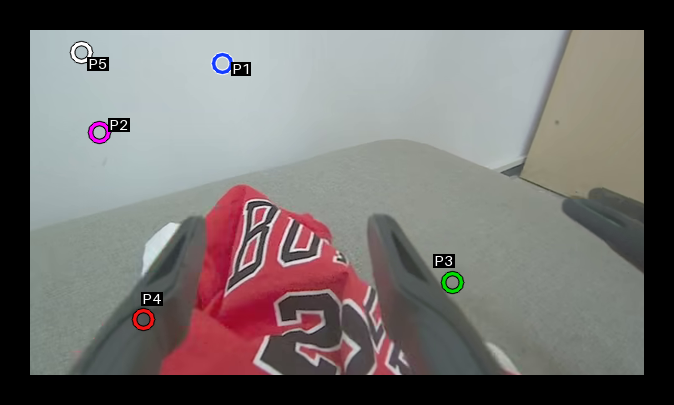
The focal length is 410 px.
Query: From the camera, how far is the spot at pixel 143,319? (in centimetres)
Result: 7.1 centimeters.
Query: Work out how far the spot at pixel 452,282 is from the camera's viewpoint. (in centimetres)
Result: 37.4 centimeters.
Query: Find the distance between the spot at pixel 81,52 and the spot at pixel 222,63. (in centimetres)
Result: 19.3 centimeters.
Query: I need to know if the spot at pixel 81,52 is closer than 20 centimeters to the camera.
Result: No.
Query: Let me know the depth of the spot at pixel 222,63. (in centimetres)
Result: 58.3 centimeters.
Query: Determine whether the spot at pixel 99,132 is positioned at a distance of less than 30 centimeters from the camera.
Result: No.
